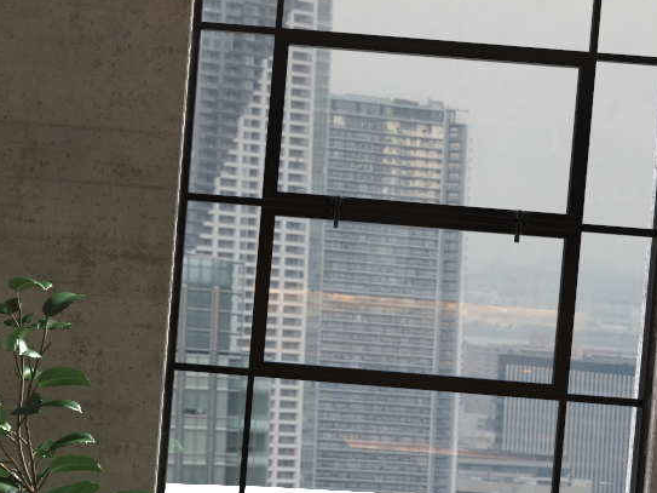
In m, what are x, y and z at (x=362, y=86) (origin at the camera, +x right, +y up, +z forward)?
(0.12, 0.58, 4.00)

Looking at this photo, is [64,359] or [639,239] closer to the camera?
[64,359]

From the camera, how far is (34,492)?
3.25 m

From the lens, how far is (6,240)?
12.5 feet

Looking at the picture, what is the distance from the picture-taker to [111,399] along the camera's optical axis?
3.81 m

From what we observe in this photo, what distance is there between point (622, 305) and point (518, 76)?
0.92 meters

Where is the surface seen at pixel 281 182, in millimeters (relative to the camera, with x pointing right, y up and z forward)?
(-175, 234, 3966)

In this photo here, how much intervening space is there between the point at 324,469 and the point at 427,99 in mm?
1407

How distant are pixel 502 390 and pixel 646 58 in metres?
1.32

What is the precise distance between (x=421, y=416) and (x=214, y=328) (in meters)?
0.83

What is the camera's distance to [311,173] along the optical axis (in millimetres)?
3975

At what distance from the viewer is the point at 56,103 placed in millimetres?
3848

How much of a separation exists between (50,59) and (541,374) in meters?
2.13

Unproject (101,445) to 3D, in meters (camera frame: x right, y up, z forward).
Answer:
(-0.82, -0.72, 3.80)

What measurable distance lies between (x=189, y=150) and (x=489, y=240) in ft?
3.76

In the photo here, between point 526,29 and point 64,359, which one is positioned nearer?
point 64,359

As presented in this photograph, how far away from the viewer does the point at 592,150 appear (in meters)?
4.05

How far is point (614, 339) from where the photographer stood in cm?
402

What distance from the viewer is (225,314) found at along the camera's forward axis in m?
3.93

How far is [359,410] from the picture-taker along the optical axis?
395 centimetres
